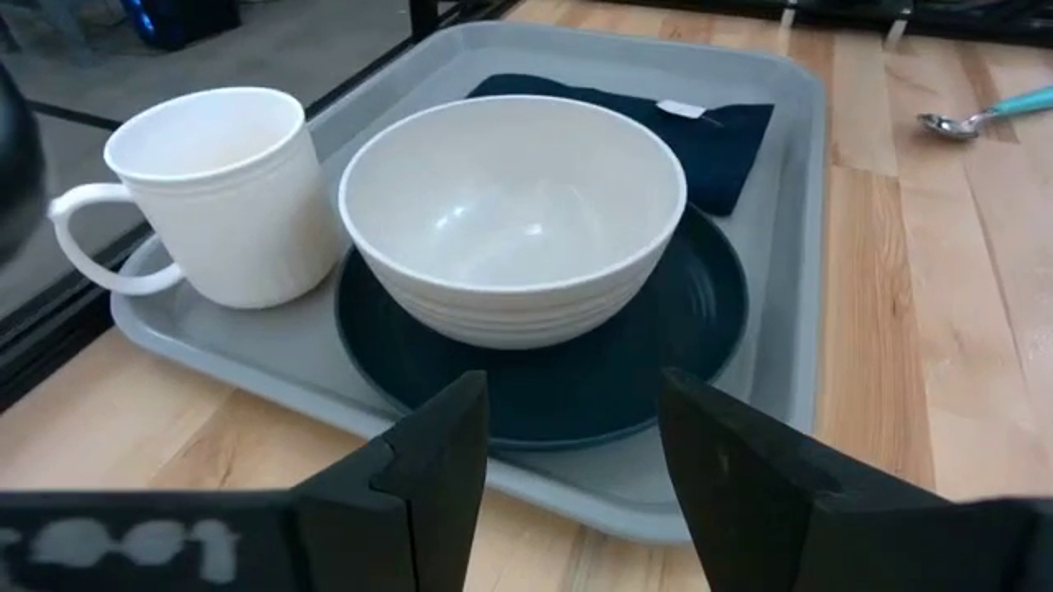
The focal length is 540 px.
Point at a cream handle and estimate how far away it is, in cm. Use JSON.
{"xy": [83, 196], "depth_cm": 22.7}
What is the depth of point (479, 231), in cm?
29.2
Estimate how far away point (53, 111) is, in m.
2.308
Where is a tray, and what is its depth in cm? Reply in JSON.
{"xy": [269, 351], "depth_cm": 26.7}
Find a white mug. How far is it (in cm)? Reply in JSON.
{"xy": [221, 150], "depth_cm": 26.5}
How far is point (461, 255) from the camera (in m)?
0.285
